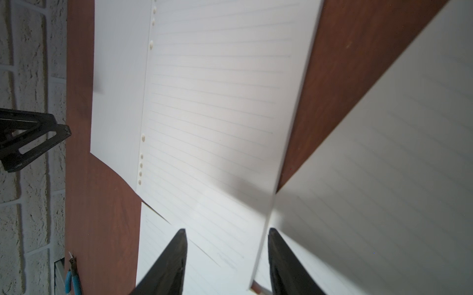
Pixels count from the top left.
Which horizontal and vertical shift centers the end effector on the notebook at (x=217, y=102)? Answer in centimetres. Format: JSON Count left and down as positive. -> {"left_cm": 1.1, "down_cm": -6.1}
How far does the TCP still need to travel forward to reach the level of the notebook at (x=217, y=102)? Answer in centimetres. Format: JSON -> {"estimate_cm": 5.8}
